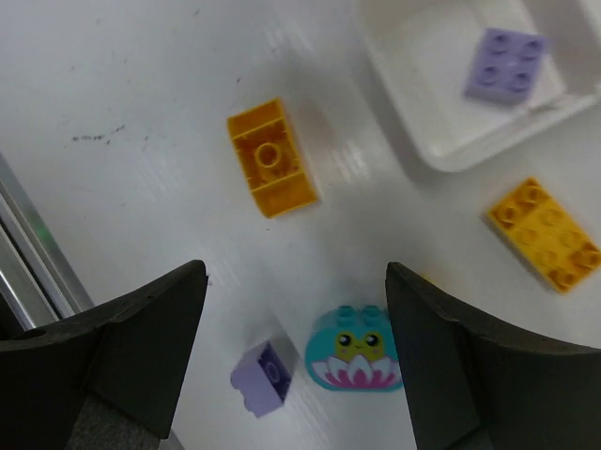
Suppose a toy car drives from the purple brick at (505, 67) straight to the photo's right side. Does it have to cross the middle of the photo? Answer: No
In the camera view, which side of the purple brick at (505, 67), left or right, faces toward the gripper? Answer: Left
